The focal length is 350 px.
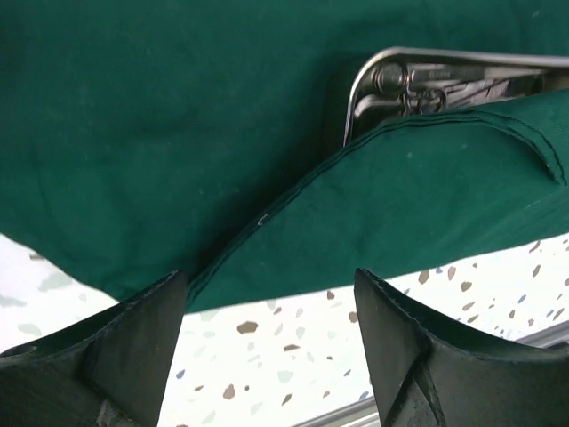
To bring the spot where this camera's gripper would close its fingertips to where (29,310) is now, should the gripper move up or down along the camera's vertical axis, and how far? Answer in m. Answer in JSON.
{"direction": "down", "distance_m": 0.038}

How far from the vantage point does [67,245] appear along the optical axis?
0.706 ft

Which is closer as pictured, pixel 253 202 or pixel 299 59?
pixel 299 59

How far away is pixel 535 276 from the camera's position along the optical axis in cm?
45.8

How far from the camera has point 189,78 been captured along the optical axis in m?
0.204

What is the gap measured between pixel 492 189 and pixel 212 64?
20.1 cm

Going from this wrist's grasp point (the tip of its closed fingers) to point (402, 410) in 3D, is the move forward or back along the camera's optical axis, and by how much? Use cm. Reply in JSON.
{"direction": "back", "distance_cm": 5.6}

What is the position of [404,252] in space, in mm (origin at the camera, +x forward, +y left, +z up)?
(263, -87, -27)

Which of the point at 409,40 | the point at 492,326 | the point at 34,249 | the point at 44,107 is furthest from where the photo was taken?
the point at 492,326

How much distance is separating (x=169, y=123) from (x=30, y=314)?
0.524 ft

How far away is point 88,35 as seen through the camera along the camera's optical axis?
6.97 inches

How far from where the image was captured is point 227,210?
250mm

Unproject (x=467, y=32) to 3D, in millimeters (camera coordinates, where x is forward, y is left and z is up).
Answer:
(260, -134, 140)

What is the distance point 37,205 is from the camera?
201 millimetres

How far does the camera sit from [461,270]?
39.1 centimetres

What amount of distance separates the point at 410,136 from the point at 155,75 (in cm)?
15.2

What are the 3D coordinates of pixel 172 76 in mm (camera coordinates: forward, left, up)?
(200, 68, 81)

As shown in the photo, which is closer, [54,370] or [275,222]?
[54,370]

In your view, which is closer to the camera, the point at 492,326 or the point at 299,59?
the point at 299,59

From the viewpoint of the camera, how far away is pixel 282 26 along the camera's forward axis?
210 millimetres

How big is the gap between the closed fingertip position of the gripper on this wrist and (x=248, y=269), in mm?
85

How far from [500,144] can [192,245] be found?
21.6 centimetres

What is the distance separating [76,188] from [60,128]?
0.116ft

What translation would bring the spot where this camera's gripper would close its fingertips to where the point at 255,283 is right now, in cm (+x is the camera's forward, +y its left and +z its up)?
(8.9, 1.6, -2.1)

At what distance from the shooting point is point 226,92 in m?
0.215

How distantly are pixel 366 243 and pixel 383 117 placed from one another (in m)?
0.096

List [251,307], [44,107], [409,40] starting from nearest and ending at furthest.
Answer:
[44,107] < [409,40] < [251,307]
